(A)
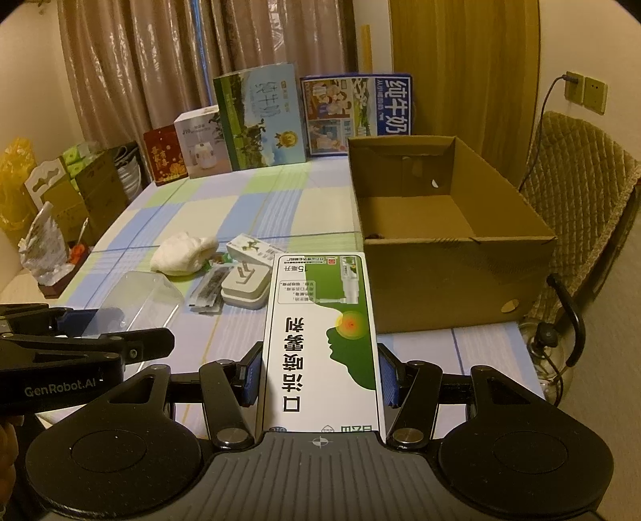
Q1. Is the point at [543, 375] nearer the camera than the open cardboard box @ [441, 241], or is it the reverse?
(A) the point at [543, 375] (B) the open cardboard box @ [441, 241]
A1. (B) the open cardboard box @ [441, 241]

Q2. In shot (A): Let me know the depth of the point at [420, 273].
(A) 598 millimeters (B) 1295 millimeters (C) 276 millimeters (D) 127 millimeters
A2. (C) 276 millimeters

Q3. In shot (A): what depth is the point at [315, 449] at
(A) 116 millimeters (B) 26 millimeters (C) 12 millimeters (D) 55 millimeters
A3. (D) 55 millimeters

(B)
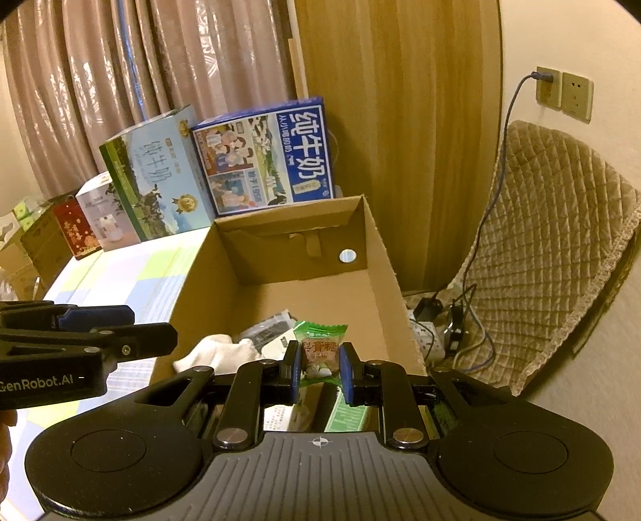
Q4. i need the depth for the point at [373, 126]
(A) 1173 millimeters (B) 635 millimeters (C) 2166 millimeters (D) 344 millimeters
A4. (B) 635 millimeters

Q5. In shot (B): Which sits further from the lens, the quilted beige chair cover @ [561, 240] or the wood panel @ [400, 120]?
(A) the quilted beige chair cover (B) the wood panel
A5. (B) the wood panel

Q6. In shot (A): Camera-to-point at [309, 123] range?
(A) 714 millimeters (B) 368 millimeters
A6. (A) 714 millimeters

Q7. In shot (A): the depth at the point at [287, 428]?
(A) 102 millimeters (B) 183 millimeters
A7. (A) 102 millimeters

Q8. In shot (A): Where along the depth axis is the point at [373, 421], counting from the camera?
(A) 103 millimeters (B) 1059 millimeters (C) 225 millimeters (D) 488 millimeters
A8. (A) 103 millimeters

